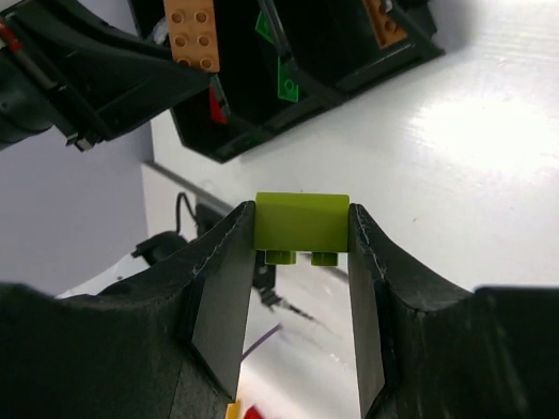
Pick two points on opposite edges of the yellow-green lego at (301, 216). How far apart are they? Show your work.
True size: about 1.9 cm
Endpoints: (300, 252), (302, 194)
Size in the image = sqrt((302 - 300)^2 + (252 - 194)^2) = 58 px
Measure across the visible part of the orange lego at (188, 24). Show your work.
True size: about 3.1 cm
Endpoints: (169, 27), (214, 22)
Size in the image = sqrt((214 - 169)^2 + (27 - 22)^2) = 45 px
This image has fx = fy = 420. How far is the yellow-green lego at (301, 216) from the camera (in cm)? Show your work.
Depth = focal length * true size / size in the image = 420 * 1.9 / 58 = 13.8 cm
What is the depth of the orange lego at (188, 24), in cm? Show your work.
Depth = focal length * true size / size in the image = 420 * 3.1 / 45 = 28.9 cm
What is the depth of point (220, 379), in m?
0.093
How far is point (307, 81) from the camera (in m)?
0.394
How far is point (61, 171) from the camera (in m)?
0.724
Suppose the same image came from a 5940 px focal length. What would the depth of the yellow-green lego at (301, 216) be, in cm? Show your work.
Depth = focal length * true size / size in the image = 5940 * 1.9 / 58 = 194.6 cm
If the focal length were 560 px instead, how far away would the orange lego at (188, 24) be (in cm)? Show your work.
Depth = focal length * true size / size in the image = 560 * 3.1 / 45 = 38.6 cm
